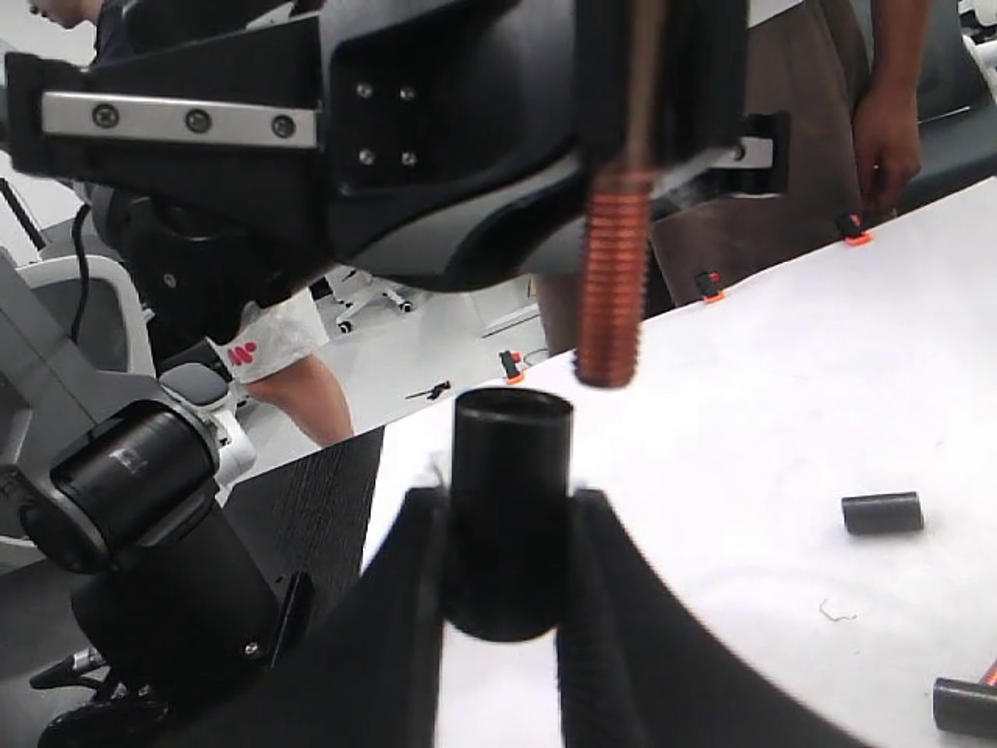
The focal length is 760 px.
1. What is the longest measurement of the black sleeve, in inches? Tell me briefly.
Best guess, 1.4 in.
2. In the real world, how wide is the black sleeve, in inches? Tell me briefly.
Looks like 0.7 in.
